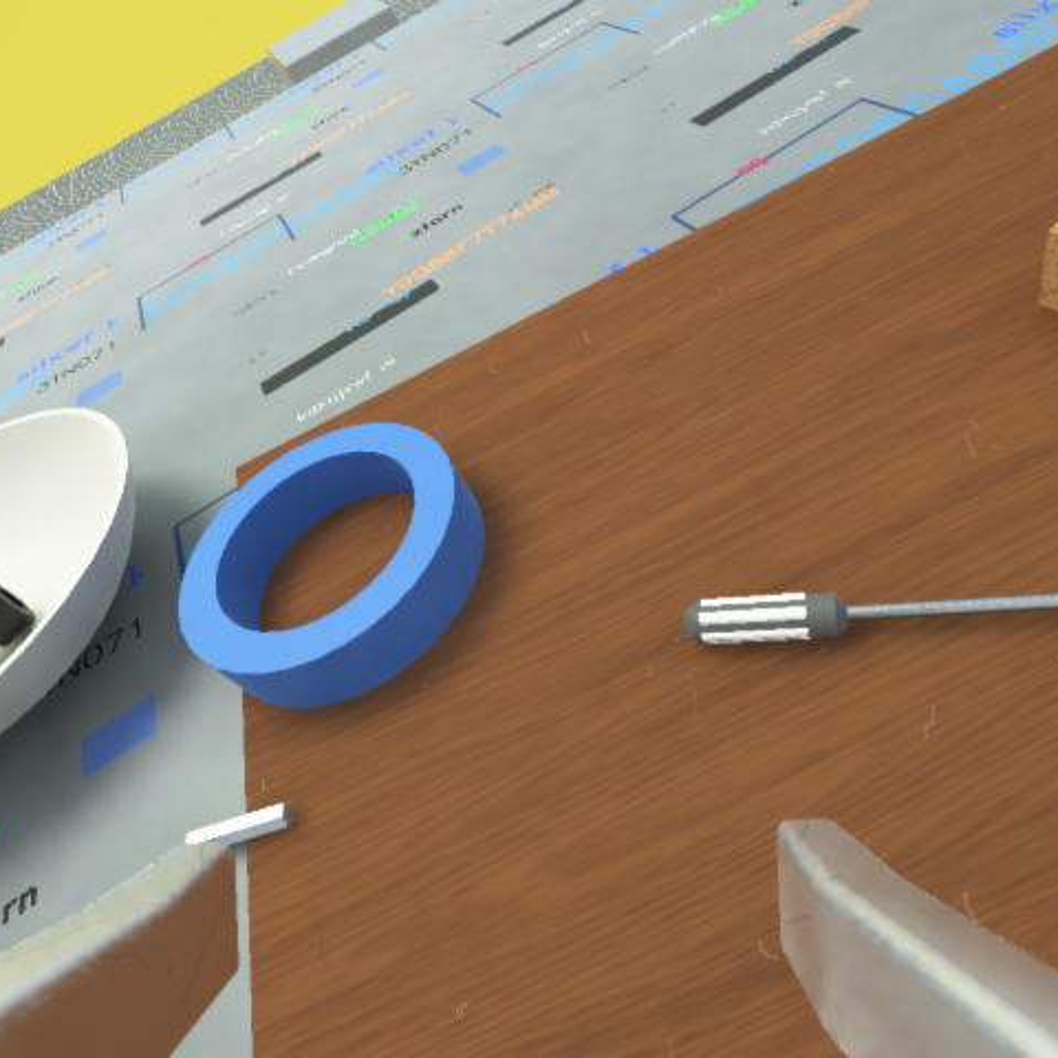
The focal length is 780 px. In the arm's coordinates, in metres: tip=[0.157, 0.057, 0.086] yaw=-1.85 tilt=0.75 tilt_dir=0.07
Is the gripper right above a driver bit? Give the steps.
Driver bit: pixel (245, 825)
Where the gripper would land if lowered straight down: (676, 1010)
Error right in the image ≈ -0.117 m
Error up in the image ≈ 0.053 m
Image right, in the arm's axes = (cos(yaw), sin(yaw)) = (cos(-1.85), sin(-1.85)) = (-0.276, -0.961)
Image up, in the arm's axes = (-sin(yaw), cos(yaw)) = (0.961, -0.276)
Move = error right × image right + error up × image up = -0.117 × (-0.276, -0.961) + 0.053 × (0.961, -0.276) = (0.083, 0.098) m
Target = tip + move = (0.157, 0.057) + (0.083, 0.098) = (0.240, 0.155) m
Length of the move = √(0.083² + 0.098²) = 0.128 m
Lined up (within 0.02 m)? 0.128 ≥ 0.02, so no
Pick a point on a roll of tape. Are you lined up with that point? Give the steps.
Roll of tape: pixel (371, 620)
Where the gripper would land if lowered straight down: (676, 1010)
Error right in the image ≈ -0.075 m
Error up in the image ≈ 0.101 m
Image right, in the arm's axes = (cos(yaw), sin(yaw)) = (cos(-1.85), sin(-1.85)) = (-0.276, -0.961)
Image up, in the arm's axes = (-sin(yaw), cos(yaw)) = (0.961, -0.276)
Move = error right × image right + error up × image up = -0.075 × (-0.276, -0.961) + 0.101 × (0.961, -0.276) = (0.118, 0.044) m
Target = tip + move = (0.157, 0.057) + (0.118, 0.044) = (0.275, 0.101) m
Length of the move = √(0.118² + 0.044²) = 0.126 m
Lined up (within 0.02 m)? 0.126 ≥ 0.02, so no
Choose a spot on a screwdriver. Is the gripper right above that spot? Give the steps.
Screwdriver: pixel (836, 618)
Where the gripper would land if lowered straight down: (676, 1010)
Error right in the image ≈ 0.053 m
Error up in the image ≈ 0.080 m
Image right, in the arm's axes = (cos(yaw), sin(yaw)) = (cos(-1.85), sin(-1.85)) = (-0.276, -0.961)
Image up, in the arm's axes = (-sin(yaw), cos(yaw)) = (0.961, -0.276)
Move = error right × image right + error up × image up = 0.053 × (-0.276, -0.961) + 0.080 × (0.961, -0.276) = (0.062, -0.073) m
Target = tip + move = (0.157, 0.057) + (0.062, -0.073) = (0.219, -0.016) m
Length of the move = √(0.062² + (-0.073)²) = 0.096 m
Lined up (within 0.02 m)? 0.096 ≥ 0.02, so no
